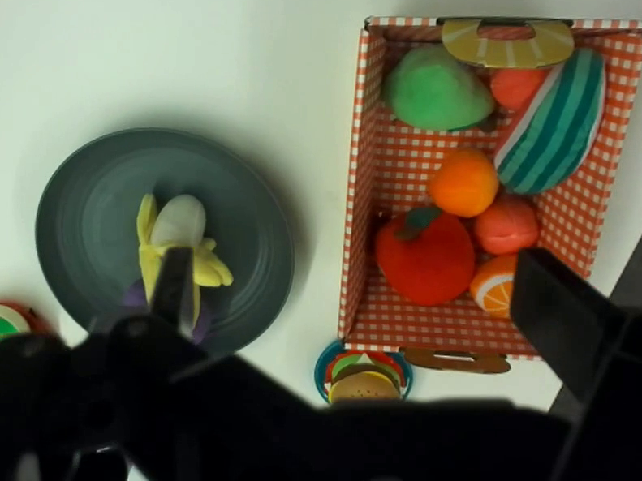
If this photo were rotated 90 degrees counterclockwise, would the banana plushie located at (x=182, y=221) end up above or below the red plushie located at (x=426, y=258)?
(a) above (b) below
b
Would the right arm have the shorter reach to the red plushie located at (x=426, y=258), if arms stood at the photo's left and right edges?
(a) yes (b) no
a
